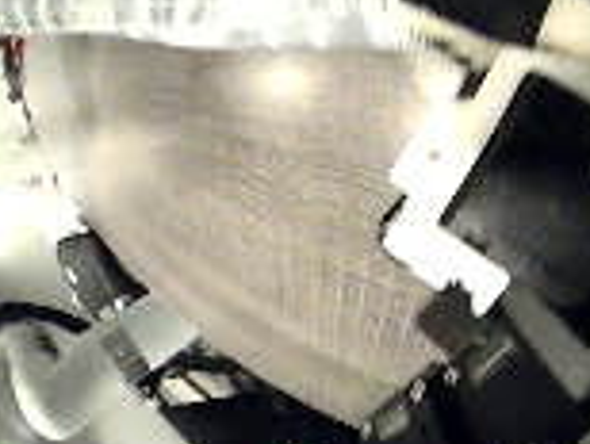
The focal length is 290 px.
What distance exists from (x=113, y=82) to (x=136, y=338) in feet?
1.115

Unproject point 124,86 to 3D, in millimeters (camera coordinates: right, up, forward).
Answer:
(-115, 81, 165)

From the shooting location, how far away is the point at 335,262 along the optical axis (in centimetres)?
10.8

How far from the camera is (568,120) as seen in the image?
0.041 metres

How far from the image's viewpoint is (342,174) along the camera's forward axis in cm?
8.8

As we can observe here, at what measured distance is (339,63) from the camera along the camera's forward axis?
0.072m

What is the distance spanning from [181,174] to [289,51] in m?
0.098

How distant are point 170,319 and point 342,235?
15.77 inches

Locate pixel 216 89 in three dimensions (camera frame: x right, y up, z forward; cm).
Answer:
(-3.3, 5.1, 10.9)

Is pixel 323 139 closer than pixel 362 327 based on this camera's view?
Yes

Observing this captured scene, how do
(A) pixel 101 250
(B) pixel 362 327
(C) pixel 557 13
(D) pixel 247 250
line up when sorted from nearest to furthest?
(C) pixel 557 13 < (B) pixel 362 327 < (D) pixel 247 250 < (A) pixel 101 250

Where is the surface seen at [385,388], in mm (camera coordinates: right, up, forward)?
(39, -82, 129)

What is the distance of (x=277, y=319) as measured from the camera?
155mm

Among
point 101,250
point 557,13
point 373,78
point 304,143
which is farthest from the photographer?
point 101,250

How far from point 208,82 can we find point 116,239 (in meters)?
0.282

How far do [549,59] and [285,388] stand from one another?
229 mm

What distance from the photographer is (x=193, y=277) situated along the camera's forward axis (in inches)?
8.01

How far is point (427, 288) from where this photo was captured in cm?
8.8

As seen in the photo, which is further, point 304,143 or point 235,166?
point 235,166

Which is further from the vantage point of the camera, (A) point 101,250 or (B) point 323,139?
(A) point 101,250

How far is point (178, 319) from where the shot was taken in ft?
1.391

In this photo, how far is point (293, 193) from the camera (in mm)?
105

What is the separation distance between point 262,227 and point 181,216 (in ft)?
0.235
